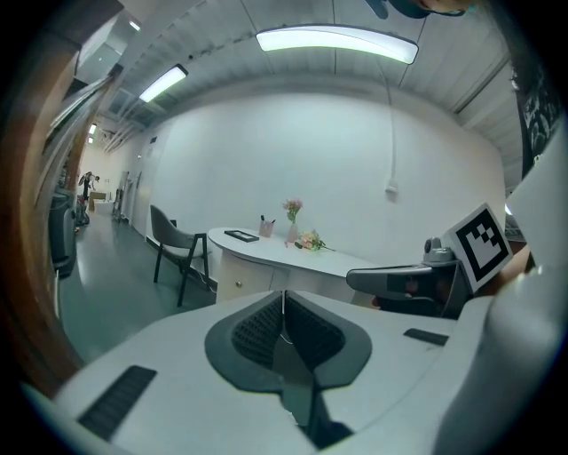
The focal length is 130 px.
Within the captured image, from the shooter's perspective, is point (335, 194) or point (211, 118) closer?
point (335, 194)

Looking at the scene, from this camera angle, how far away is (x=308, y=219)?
1048 mm

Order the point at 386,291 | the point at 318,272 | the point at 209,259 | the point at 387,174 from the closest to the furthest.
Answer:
the point at 386,291 < the point at 318,272 < the point at 387,174 < the point at 209,259

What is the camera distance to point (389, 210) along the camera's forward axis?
890mm

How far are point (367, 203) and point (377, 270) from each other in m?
0.993

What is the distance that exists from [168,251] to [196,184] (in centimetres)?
82.0

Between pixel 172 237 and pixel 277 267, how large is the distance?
0.815 metres

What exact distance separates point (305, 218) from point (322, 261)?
483mm

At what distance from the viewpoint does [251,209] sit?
117.3 centimetres

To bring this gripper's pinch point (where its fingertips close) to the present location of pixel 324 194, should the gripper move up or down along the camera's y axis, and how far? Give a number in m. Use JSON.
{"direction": "up", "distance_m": 0.301}

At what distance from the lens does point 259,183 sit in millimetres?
1156

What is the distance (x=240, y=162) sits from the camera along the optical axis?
3.979 feet

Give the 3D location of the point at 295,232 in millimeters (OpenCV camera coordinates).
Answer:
(85, 46, 916)

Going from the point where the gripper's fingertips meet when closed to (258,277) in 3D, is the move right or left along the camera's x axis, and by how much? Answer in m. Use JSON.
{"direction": "left", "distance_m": 0.118}

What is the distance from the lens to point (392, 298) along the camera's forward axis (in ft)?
0.355

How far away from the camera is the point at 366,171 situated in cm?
92.9

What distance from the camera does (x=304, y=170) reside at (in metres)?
1.053

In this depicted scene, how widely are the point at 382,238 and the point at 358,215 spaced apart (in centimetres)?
26.6

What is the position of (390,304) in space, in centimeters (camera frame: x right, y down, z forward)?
(12.2, 9.1, 11.8)

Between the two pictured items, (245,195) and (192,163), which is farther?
(192,163)

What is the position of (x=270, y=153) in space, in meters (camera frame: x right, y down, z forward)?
(-0.121, -0.658, 1.132)

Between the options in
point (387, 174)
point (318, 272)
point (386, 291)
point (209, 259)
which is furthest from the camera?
point (209, 259)

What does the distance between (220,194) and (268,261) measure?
107.3 cm

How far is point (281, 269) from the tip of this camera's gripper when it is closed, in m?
0.547

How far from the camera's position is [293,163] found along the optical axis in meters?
1.077

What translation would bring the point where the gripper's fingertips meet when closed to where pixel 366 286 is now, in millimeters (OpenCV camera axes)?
(92, 21, 30)

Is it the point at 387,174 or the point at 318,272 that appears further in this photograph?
the point at 387,174
